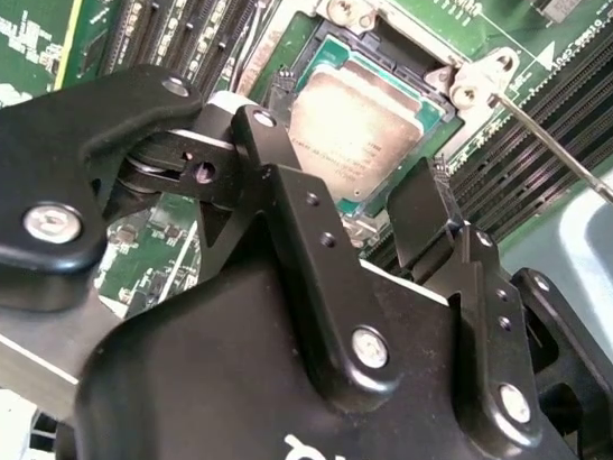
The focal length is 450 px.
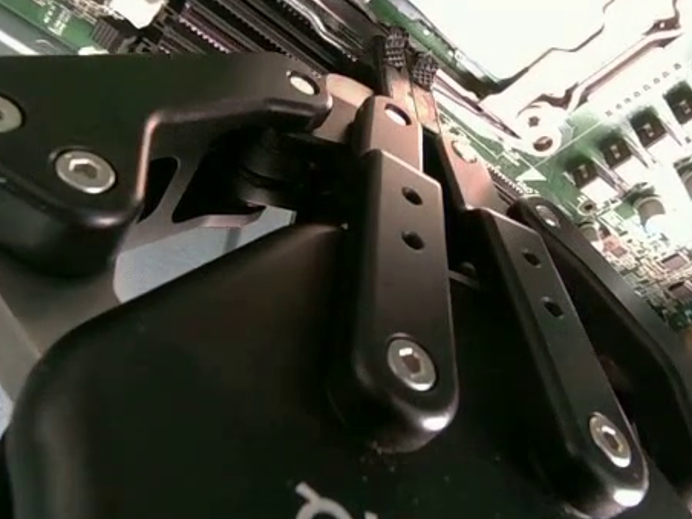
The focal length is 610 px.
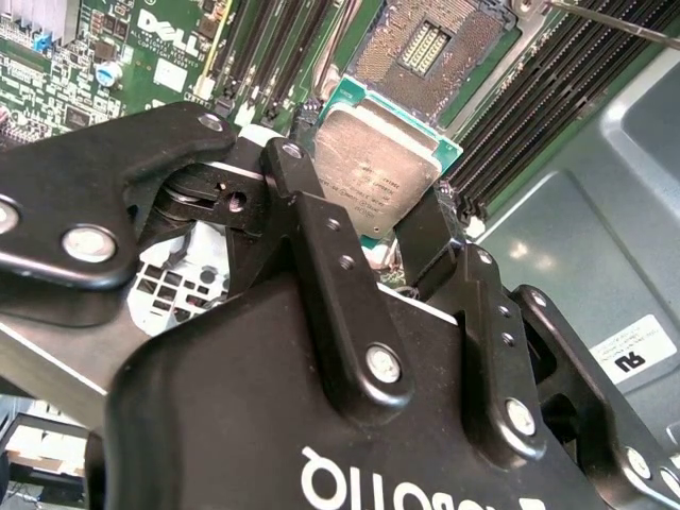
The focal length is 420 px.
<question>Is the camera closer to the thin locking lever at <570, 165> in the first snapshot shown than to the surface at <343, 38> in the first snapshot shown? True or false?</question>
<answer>true</answer>
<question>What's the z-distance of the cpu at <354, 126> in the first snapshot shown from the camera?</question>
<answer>14.0 cm.</answer>
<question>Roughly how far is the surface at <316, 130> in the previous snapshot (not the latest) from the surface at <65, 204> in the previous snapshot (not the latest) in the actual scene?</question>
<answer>The distance is about 5.8 cm.</answer>
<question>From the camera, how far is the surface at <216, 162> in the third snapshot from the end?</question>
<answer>Roughly 10.9 cm.</answer>
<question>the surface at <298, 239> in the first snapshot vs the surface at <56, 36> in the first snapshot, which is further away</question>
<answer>The surface at <56, 36> in the first snapshot lies farther out.</answer>
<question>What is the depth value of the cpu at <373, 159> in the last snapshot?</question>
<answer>14.2 cm or so.</answer>
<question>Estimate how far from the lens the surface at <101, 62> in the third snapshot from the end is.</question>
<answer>Around 13.5 cm.</answer>
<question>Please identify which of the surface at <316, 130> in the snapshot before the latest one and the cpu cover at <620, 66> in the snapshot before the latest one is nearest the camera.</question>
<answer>The surface at <316, 130> in the snapshot before the latest one is closer to the camera.</answer>
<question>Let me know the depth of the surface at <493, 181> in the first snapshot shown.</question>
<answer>The depth is 15.8 cm.</answer>
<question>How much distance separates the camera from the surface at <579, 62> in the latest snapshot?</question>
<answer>About 18.2 cm.</answer>
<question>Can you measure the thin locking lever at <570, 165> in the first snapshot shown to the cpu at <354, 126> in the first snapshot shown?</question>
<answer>Straight line: 6.3 cm.</answer>
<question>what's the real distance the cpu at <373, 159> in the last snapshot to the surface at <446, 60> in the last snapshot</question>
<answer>Somewhere around 7.3 cm.</answer>
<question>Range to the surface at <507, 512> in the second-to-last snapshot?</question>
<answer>Around 7.1 cm.</answer>
